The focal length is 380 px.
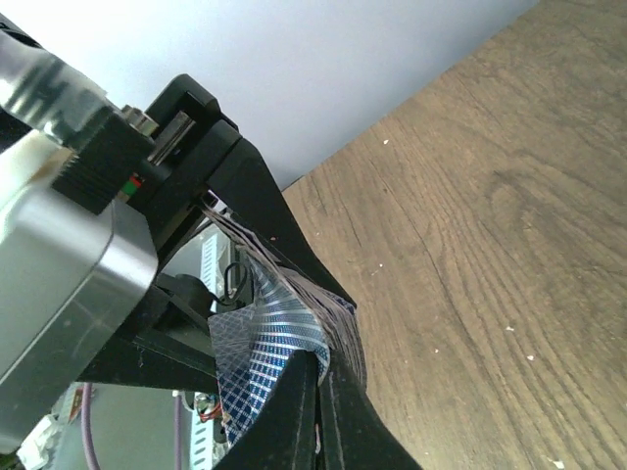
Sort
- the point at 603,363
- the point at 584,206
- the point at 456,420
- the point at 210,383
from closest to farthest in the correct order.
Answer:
the point at 210,383 < the point at 603,363 < the point at 456,420 < the point at 584,206

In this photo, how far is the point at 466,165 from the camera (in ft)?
1.352

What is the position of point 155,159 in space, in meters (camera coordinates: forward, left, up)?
(0.119, 0.049, 0.024)

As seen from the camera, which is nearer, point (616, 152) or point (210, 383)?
point (210, 383)

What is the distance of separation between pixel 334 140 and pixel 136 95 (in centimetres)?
31.1

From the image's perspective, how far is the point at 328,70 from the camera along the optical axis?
1.859ft

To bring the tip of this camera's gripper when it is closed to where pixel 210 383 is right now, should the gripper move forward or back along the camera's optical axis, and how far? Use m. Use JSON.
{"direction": "forward", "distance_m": 0.040}

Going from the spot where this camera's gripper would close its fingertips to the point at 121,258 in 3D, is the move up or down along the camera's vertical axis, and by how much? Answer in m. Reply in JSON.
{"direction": "up", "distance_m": 0.030}

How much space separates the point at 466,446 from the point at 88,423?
0.321 m

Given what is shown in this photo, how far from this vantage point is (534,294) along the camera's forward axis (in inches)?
11.98

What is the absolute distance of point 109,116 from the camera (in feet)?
0.212

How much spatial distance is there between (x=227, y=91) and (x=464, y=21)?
35.9 centimetres

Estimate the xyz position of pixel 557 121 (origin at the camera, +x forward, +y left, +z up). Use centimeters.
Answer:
(37.0, -24.1, 11.1)

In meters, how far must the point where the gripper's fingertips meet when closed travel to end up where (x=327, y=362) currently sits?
0.011

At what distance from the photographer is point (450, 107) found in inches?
18.66

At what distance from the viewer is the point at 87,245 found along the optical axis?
6.0cm

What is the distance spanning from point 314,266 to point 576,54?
16.88 inches

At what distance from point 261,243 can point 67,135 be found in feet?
0.233

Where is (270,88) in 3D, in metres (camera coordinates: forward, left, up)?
(0.570, 0.061, 0.219)

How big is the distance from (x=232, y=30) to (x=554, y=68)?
39.2 cm

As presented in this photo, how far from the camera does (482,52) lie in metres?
0.490

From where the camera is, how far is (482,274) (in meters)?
0.340

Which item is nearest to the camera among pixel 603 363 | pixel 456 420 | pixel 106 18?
pixel 603 363

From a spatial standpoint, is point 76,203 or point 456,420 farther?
point 456,420

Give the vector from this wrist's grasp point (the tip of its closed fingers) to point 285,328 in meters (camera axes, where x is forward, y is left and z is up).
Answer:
(0.022, 0.010, 0.006)

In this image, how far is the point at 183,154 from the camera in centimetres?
12.3
